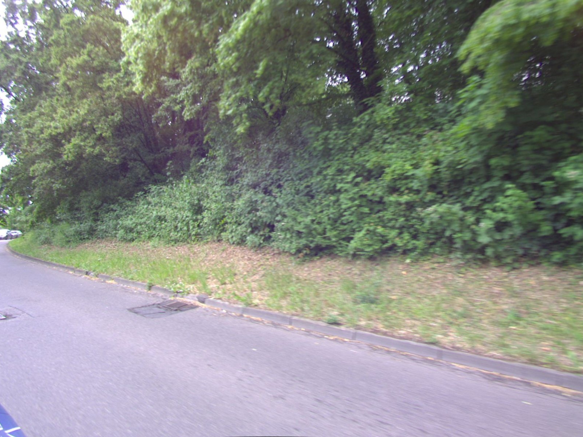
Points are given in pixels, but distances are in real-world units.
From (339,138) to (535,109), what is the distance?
322 centimetres

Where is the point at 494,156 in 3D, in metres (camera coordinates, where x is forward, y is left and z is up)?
(5.28, -2.84, 0.85)

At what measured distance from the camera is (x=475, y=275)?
537 centimetres

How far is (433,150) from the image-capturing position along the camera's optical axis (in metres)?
6.07

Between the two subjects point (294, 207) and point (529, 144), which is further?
point (294, 207)

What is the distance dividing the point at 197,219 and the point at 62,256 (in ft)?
26.8

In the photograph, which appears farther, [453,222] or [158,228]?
[158,228]

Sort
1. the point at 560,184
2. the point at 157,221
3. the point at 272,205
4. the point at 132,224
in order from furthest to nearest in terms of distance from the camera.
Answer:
the point at 132,224 > the point at 157,221 > the point at 272,205 > the point at 560,184

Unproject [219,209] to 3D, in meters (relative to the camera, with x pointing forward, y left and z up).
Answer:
(10.33, 2.07, 0.25)

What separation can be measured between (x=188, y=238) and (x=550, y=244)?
28.9ft

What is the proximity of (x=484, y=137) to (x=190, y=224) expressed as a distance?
823 cm

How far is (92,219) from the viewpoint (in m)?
17.5

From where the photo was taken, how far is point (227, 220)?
33.3ft

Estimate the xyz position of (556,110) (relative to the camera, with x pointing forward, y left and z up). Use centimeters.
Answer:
(470, -327, 130)

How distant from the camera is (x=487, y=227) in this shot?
5139 mm

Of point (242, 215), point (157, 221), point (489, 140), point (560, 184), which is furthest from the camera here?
point (157, 221)

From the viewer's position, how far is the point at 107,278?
370 inches

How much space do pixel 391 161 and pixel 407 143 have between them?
0.43 meters

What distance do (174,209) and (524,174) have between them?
10568 millimetres

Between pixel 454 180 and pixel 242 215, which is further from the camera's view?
pixel 242 215

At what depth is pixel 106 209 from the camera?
16.9m

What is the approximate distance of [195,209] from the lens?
11098 millimetres

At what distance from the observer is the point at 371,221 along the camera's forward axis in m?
6.46
